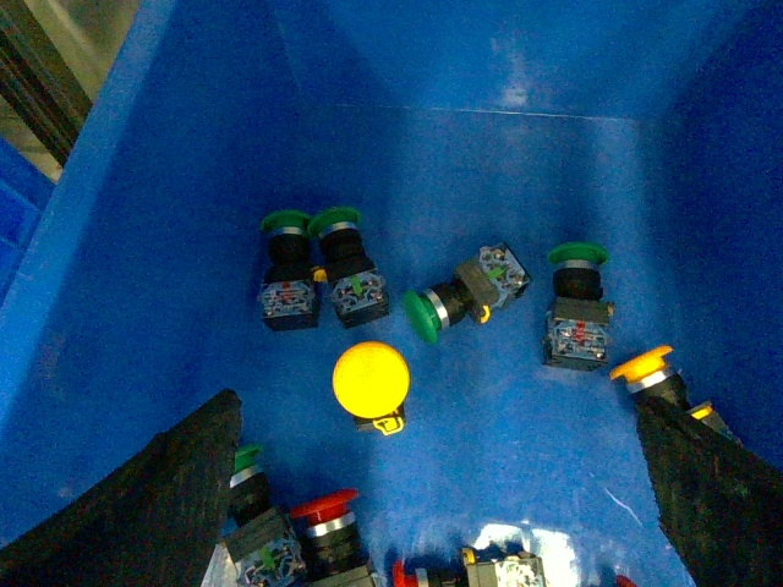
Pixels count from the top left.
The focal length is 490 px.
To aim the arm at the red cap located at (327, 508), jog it 0.04 m to the left and 0.15 m down.
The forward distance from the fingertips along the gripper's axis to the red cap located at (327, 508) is 0.09 m.
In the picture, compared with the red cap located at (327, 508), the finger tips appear higher.
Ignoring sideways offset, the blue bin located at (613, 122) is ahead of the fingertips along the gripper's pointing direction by 0.34 m.
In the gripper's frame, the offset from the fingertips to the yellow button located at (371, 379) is 0.02 m to the left, 0.09 m down and 0.11 m forward.
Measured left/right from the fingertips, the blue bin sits 0.18 m to the right.
